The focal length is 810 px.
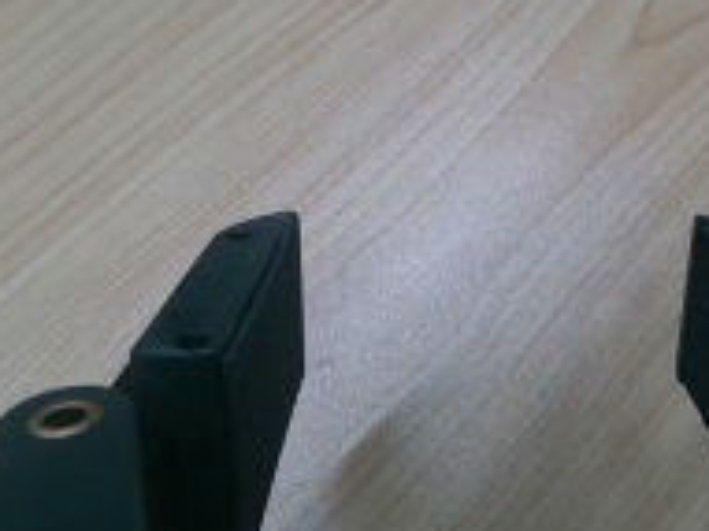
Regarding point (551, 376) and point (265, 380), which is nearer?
point (265, 380)

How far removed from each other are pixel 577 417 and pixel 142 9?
0.413ft

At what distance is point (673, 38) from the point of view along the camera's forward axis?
0.488ft

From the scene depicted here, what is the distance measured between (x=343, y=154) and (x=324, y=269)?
0.024 metres

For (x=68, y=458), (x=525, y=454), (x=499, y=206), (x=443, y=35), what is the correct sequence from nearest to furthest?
1. (x=68, y=458)
2. (x=525, y=454)
3. (x=499, y=206)
4. (x=443, y=35)

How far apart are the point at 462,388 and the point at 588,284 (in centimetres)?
2.7

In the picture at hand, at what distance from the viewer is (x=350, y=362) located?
0.422ft

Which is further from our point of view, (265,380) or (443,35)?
(443,35)

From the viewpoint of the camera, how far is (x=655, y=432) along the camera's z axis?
11.5 centimetres

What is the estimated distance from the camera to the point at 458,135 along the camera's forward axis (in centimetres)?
14.6

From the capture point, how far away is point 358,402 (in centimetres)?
12.5

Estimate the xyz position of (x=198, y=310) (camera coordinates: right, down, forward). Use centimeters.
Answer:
(-1.5, 0.4, 7.9)

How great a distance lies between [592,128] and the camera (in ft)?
0.466

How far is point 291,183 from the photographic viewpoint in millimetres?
148

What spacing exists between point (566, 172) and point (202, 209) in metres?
0.065

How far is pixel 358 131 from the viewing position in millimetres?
151

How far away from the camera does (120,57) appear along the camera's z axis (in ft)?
0.560

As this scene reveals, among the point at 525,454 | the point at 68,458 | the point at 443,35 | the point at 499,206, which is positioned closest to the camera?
the point at 68,458

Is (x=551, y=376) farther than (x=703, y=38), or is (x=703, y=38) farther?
(x=703, y=38)

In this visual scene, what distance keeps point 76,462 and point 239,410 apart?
0.016 meters

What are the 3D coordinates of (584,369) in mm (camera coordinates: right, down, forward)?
(35, 16, 121)

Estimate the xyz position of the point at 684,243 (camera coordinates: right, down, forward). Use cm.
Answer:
(5.4, -0.4, 12.8)

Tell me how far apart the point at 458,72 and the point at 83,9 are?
0.086 meters
